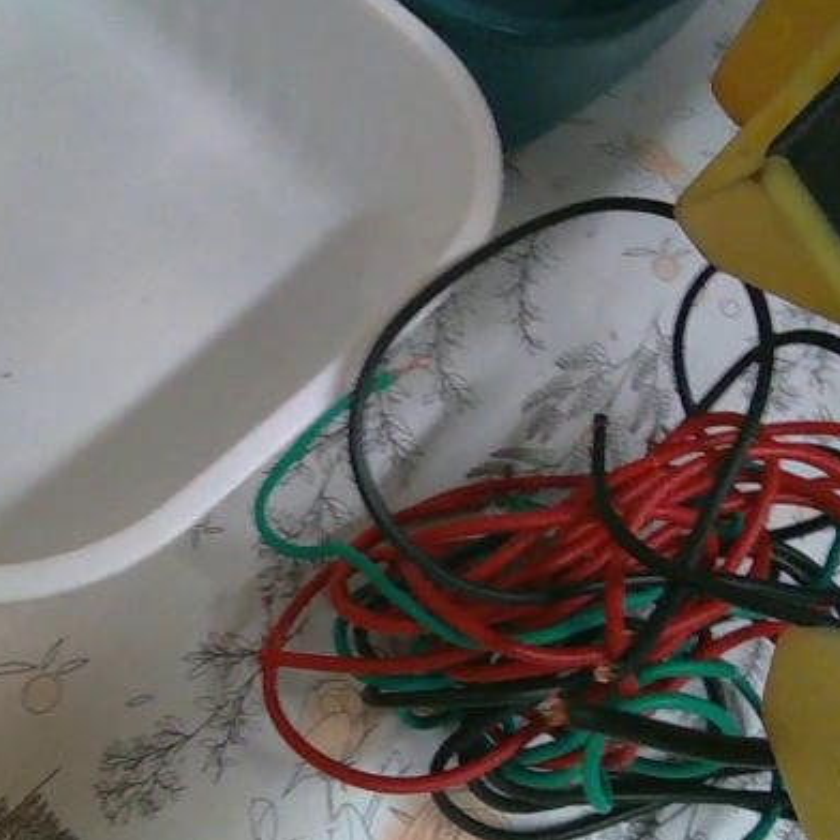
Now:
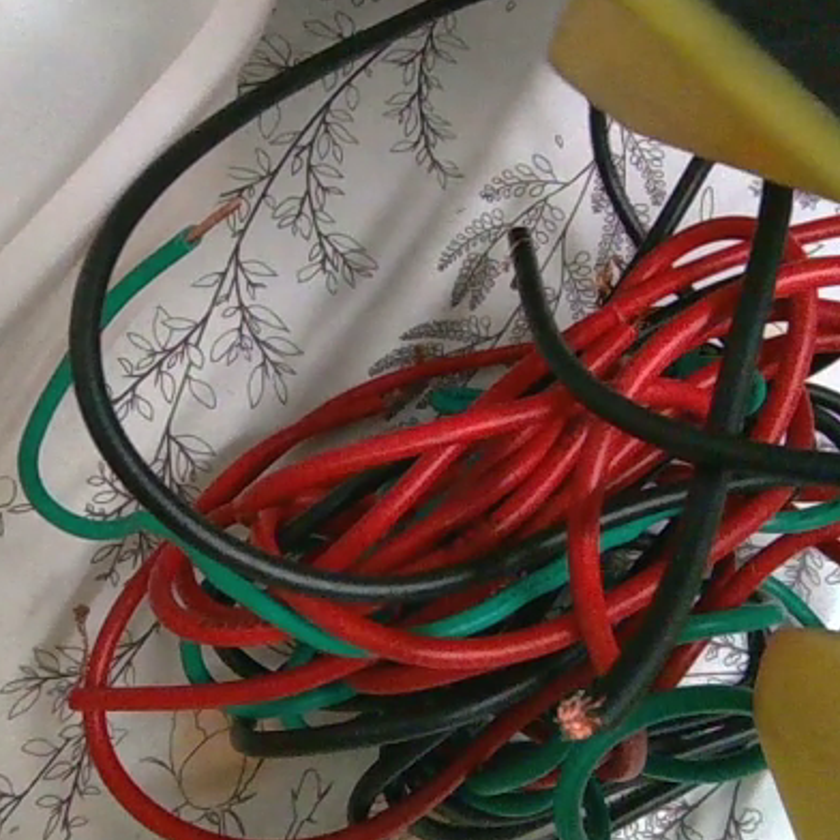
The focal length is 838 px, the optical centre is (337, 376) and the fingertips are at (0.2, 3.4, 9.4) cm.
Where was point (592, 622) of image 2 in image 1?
[615, 639]
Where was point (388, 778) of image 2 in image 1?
[462, 743]
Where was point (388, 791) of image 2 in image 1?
[460, 754]
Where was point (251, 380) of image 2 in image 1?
[383, 467]
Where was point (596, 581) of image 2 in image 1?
[621, 617]
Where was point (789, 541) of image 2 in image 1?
[745, 630]
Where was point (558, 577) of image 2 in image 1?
[596, 618]
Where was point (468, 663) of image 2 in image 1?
[538, 660]
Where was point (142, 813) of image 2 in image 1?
[293, 740]
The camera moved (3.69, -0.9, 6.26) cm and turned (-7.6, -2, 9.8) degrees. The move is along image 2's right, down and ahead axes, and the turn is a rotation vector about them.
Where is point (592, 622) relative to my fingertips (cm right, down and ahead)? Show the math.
In image 1: (615, 639)
Lens distortion: small
Without the rotation = (615, 639) rotated by (7.6, 2, -9.8) degrees = (670, 472)
Shift in y = 472 - 622 = -150 px
Pixels from centre = 472 - 376 = 96 px
Depth = (focal length * move down - pixels from centre * move ahead) / shift = (838 * (-0.9) - 96 * 6.26) / (-150) = (-754.2 - 600.96) / (-150) = -1355.16 / (-150) = 9.0 cm
Right of the camera = (x - centre x) * depth / focal length = (592 - 337) * 9.0 / 838 = 2.7 cm
Down from the camera = (y - centre y) * depth / focal length = (622 - 376) * 9.0 / 838 = 2.6 cm
Offset = (right, down, depth) - fingertips = (2.7, 2.6, 9.0) - (0.2, 3.4, 9.4) = (2.5, -0.8, -0.4) cm
Is that point where the fingertips would close? maybe
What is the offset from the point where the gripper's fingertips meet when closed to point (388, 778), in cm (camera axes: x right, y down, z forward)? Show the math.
In image 1: (462, 743)
Lens distortion: small
Without the rotation = (462, 743) rotated by (7.6, 2, -9.8) degrees = (535, 592)
Shift in y = 592 - 778 = -186 px
Pixels from centre = 592 - 376 = 216 px
Depth = (focal length * move down - pixels from centre * move ahead) / shift = (838 * (-0.9) - 216 * 6.26) / (-186) = (-754.2 - 1352.16) / (-186) = -2106.36 / (-186) = 11.3 cm
Right of the camera = (x - centre x) * depth / focal length = (388 - 337) * 11.3 / 838 = 0.7 cm
Down from the camera = (y - centre y) * depth / focal length = (778 - 376) * 11.3 / 838 = 5.4 cm
Offset = (right, down, depth) - fingertips = (0.7, 5.4, 11.3) - (0.2, 3.4, 9.4) = (0.5, 2.0, 1.9) cm
Is that point where the fingertips would close? no
